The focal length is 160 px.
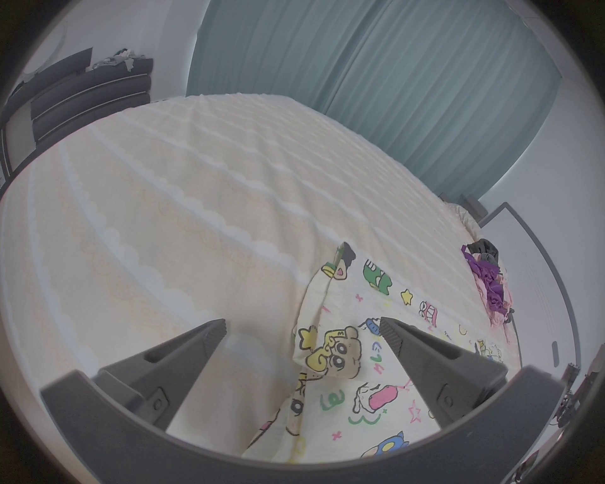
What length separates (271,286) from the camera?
131 mm

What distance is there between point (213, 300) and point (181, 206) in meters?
0.099

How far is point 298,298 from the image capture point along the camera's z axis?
0.135 metres

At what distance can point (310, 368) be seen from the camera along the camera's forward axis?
0.304 feet

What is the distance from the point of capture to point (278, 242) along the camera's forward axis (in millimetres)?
160

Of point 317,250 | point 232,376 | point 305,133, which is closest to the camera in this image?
point 232,376

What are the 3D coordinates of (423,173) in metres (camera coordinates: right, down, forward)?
(1.081, -0.616, 1.179)

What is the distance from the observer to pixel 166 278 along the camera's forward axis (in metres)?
0.097

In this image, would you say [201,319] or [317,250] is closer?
[201,319]

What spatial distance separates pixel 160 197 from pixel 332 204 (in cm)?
22.1

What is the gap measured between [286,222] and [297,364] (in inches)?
5.37

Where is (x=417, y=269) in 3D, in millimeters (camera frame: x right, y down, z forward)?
(201, 48, 246)

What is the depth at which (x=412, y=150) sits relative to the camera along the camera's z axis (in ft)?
3.587

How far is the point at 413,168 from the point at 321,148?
1.283 meters

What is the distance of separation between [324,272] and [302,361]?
84 millimetres

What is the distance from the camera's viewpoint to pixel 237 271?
0.414 feet

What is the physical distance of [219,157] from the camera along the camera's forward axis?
20.3cm

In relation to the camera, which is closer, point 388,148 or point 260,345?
point 260,345

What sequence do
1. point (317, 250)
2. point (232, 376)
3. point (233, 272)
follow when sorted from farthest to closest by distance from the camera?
1. point (317, 250)
2. point (233, 272)
3. point (232, 376)

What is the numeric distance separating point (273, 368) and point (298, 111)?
0.915m

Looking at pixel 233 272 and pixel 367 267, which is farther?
pixel 367 267

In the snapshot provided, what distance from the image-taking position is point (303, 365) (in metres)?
0.098

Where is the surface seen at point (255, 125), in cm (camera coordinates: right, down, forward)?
(-11.0, -27.7, 32.9)
